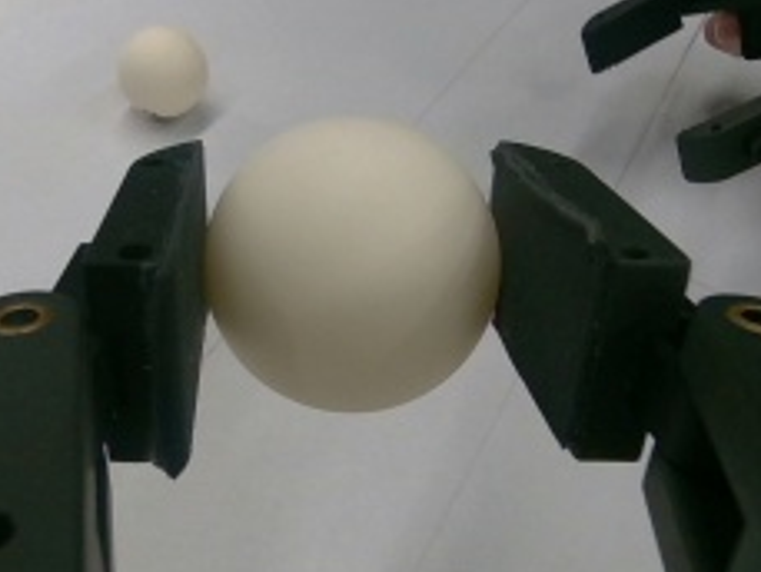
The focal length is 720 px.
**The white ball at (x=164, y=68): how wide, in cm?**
Looks like 3.9 centimeters.

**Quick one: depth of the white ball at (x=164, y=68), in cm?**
Approximately 30.6 centimeters.

